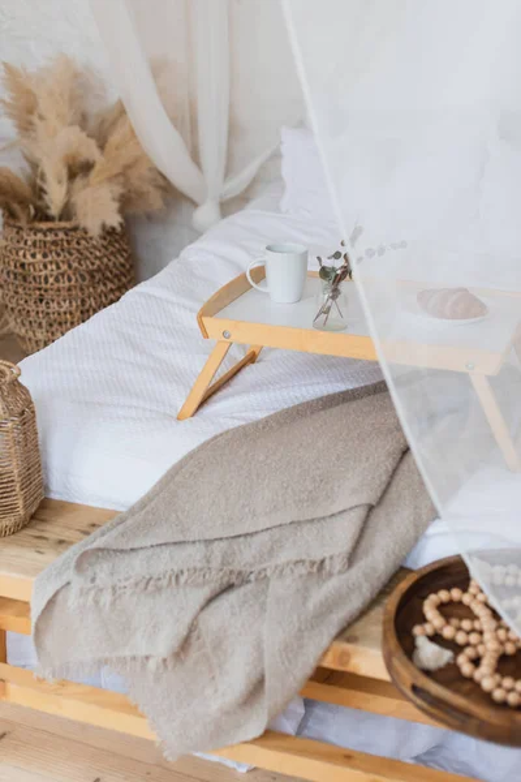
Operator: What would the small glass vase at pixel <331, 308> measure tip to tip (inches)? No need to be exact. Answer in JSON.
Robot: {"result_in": 3}
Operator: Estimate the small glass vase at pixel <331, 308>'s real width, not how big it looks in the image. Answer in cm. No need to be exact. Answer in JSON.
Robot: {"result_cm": 5}
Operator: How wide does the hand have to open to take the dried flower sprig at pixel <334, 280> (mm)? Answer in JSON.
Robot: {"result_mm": 57}
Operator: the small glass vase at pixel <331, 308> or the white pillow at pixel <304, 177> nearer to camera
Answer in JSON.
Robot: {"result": "small glass vase"}
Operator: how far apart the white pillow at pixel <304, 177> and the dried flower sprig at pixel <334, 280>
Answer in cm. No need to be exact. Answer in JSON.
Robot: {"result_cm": 135}
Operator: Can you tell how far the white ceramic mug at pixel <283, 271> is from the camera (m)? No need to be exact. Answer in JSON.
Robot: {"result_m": 2.50}
